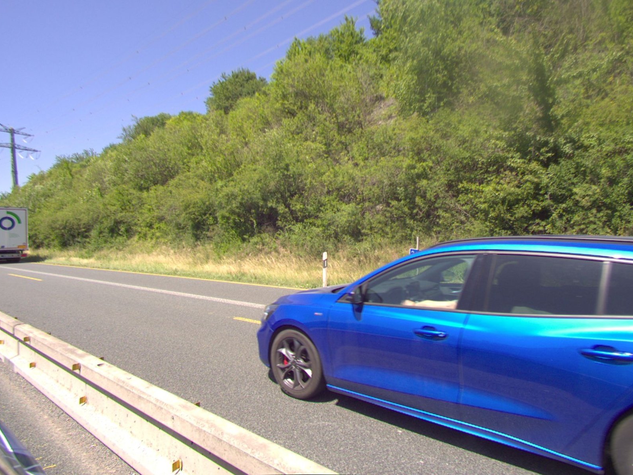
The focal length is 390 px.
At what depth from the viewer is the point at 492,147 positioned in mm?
13854

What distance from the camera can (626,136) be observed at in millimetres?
9992

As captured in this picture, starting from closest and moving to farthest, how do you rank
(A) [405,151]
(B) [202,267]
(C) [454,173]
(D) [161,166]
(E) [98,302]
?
(E) [98,302]
(C) [454,173]
(A) [405,151]
(B) [202,267]
(D) [161,166]

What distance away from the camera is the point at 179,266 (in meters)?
19.7

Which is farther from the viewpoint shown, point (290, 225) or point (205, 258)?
point (205, 258)

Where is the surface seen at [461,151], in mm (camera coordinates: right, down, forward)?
(4615, -2672, 12610)

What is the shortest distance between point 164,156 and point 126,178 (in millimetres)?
3623

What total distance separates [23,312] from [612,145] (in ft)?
46.3

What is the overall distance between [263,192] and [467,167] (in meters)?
8.69

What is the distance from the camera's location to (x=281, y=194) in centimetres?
1892

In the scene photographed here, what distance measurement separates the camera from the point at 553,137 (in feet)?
35.8

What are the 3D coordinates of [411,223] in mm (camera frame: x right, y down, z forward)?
(3237, -462, 13545)

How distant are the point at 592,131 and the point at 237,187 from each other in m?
13.2

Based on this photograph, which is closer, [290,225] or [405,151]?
[405,151]

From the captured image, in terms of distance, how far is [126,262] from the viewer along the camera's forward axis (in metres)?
23.4

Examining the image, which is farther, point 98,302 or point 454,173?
point 454,173

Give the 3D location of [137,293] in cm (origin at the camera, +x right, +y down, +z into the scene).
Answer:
(-513, 157, 1125)

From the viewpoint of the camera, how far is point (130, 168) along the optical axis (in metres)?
30.4

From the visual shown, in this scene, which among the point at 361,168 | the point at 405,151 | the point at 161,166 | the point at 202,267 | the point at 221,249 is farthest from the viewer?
the point at 161,166

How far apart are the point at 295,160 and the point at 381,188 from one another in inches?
180

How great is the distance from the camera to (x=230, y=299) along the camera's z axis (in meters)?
9.73

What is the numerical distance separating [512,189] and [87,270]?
2125 cm

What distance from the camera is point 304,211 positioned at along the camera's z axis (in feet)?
55.8
